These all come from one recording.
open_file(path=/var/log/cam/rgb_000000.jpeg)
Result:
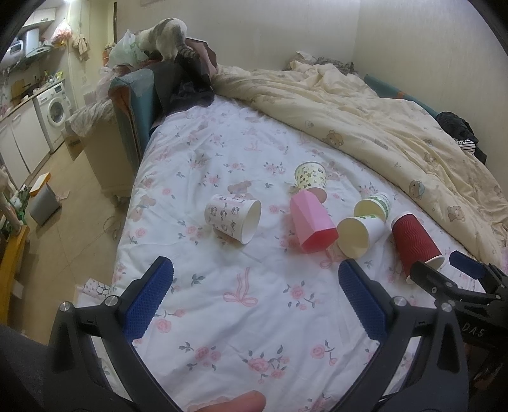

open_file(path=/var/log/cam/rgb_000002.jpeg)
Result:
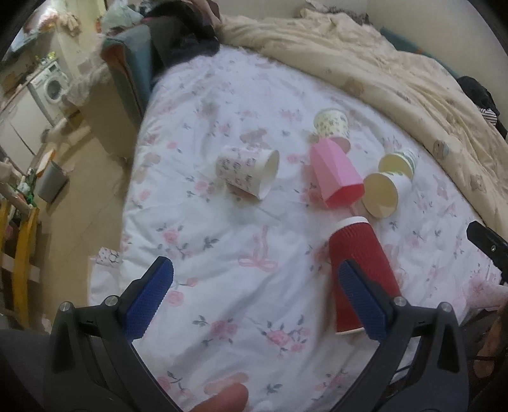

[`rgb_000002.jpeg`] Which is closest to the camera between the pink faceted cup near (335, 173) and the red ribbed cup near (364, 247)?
That would be the red ribbed cup.
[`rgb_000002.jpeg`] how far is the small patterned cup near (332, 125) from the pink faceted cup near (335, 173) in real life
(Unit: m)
Roughly 0.110 m.
